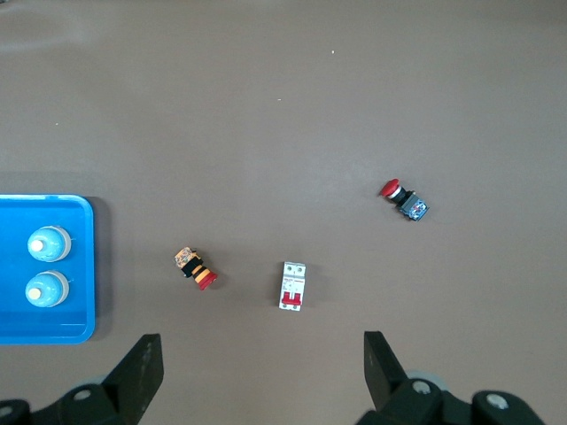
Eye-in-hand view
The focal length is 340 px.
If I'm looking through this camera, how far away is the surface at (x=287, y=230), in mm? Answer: 615 millimetres.
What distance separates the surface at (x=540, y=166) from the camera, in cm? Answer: 60.7 centimetres.
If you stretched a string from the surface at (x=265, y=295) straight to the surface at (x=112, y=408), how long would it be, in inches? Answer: 20.8 inches.
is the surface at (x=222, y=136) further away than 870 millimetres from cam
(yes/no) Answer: No.
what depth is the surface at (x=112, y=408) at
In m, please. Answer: 0.097 metres.
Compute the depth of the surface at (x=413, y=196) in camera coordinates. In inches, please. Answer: 23.0 inches.
